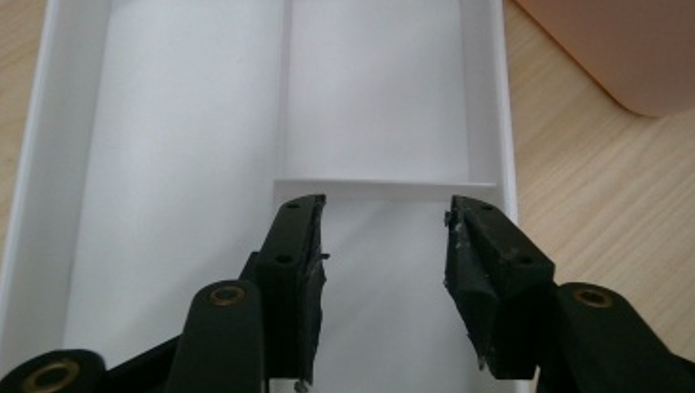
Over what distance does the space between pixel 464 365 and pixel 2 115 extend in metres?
0.201

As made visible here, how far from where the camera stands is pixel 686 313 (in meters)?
0.157

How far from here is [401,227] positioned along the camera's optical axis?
0.160 m

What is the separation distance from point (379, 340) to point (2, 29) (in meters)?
0.195

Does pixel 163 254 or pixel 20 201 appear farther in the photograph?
pixel 163 254

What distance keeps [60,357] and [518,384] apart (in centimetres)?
11.6

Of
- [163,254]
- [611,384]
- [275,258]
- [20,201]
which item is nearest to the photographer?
[611,384]

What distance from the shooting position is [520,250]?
0.261 ft

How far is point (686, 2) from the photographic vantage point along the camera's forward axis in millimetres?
129

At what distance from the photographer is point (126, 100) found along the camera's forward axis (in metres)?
0.166

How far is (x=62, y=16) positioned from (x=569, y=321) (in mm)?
183

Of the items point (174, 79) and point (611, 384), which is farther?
point (174, 79)

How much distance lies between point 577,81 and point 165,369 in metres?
0.188

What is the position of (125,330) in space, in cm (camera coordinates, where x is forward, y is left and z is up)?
(14.7, 8.0, -4.8)

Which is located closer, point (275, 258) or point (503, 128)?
point (275, 258)

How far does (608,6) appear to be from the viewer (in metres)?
0.149

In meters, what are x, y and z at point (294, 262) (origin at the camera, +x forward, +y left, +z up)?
(0.078, 0.010, -0.012)

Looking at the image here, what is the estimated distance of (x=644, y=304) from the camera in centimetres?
15.8

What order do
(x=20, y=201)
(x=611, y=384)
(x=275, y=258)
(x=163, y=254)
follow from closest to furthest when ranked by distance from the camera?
(x=611, y=384) < (x=275, y=258) < (x=20, y=201) < (x=163, y=254)

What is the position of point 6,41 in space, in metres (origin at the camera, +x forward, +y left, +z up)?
(0.169, 0.138, 0.063)

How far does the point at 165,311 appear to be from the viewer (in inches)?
5.86

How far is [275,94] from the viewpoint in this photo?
0.170 metres
